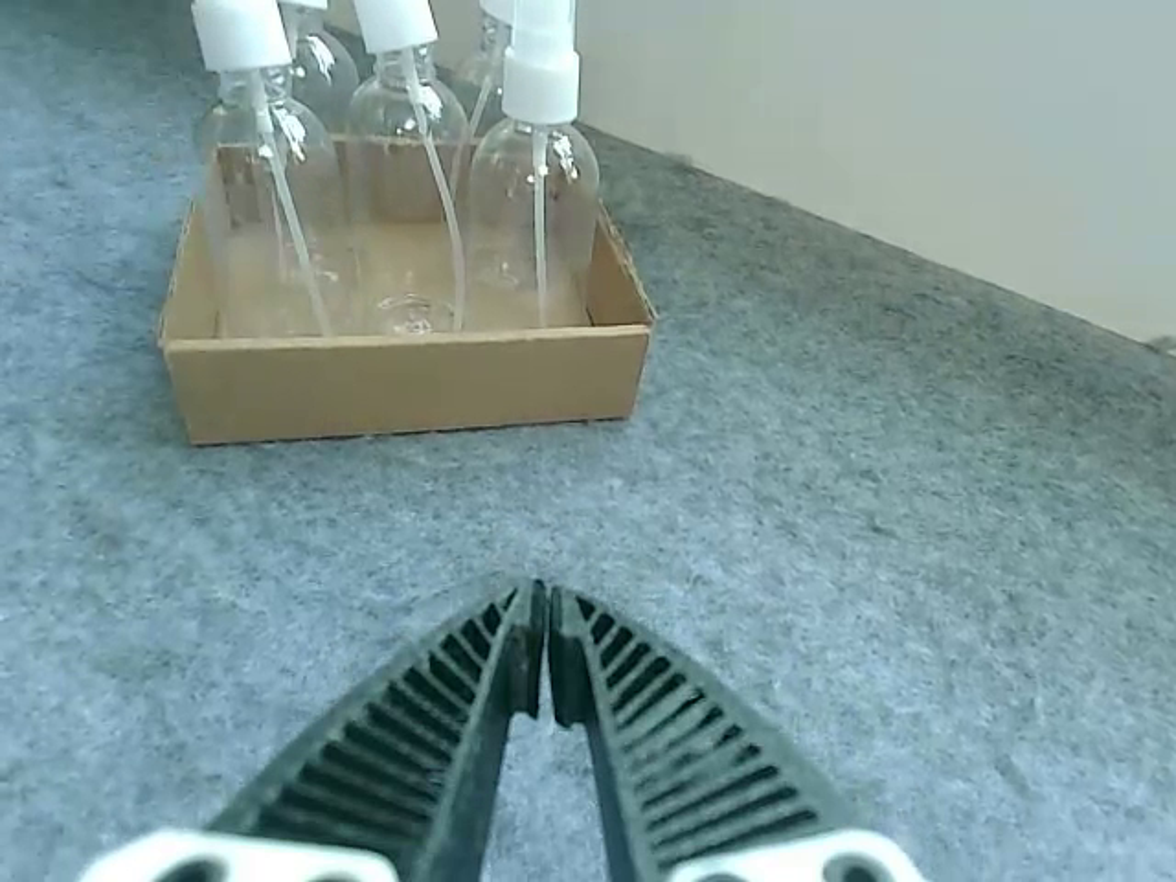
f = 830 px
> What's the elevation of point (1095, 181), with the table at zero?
Approximately 0.062 metres
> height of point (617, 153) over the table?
Approximately 0.000 metres
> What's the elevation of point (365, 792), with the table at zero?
Approximately 0.117 metres
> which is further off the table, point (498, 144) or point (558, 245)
Point (498, 144)
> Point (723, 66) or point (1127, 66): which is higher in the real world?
Point (1127, 66)
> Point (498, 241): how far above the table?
Approximately 0.063 metres
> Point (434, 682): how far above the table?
Approximately 0.110 metres
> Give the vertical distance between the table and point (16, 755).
Approximately 0.000 metres
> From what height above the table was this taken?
Approximately 0.202 metres
